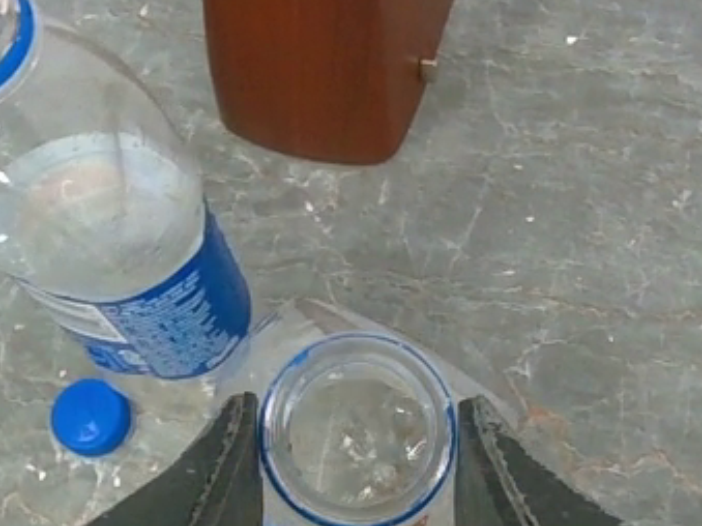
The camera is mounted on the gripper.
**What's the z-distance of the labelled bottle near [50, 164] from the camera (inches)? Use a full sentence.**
The range from the camera to the labelled bottle near [50, 164] is 7.3 inches.

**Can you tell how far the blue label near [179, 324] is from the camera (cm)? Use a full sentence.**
The range from the camera to the blue label near [179, 324] is 26.0 centimeters.

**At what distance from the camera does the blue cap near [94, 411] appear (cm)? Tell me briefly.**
The blue cap near [94, 411] sits 35.7 centimeters from the camera.

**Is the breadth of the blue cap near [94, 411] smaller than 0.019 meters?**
no

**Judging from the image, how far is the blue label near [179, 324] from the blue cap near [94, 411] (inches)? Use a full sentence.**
A straight line from the blue label near [179, 324] to the blue cap near [94, 411] would be 4.6 inches long.

